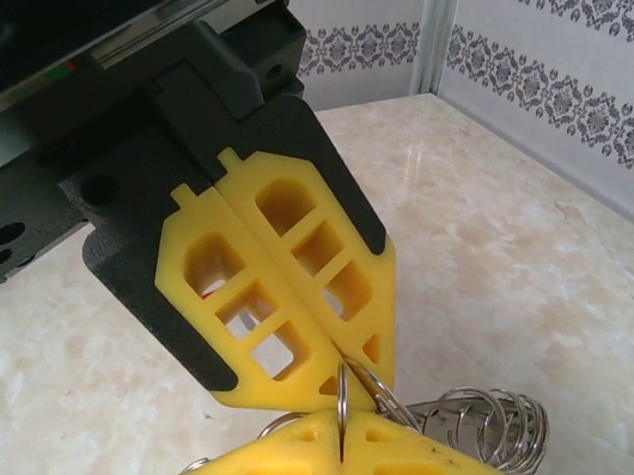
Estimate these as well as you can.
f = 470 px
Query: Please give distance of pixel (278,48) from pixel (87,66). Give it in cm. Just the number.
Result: 5.4
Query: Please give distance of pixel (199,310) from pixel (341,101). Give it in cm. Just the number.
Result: 79.3
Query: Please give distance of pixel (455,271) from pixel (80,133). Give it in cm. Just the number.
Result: 42.9
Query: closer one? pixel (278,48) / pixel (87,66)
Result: pixel (87,66)
